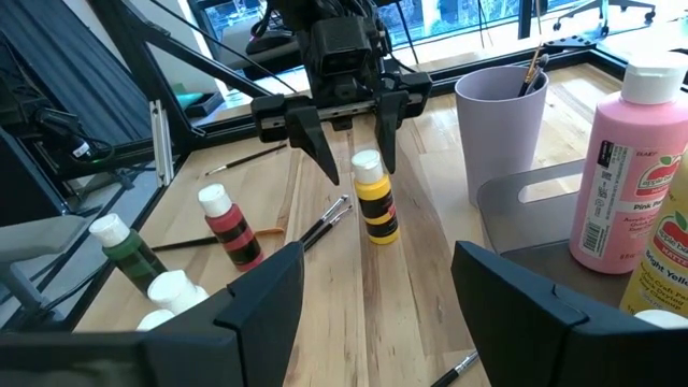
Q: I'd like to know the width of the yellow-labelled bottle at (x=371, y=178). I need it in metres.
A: around 0.032 m
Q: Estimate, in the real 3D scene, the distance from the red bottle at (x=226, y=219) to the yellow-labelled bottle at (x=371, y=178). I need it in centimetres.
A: around 14.5 cm
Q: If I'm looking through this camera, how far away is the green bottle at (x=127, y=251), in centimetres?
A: around 33.7 cm
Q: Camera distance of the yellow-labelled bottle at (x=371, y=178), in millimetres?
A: around 315 mm
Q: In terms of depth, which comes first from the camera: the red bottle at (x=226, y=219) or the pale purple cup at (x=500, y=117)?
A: the pale purple cup
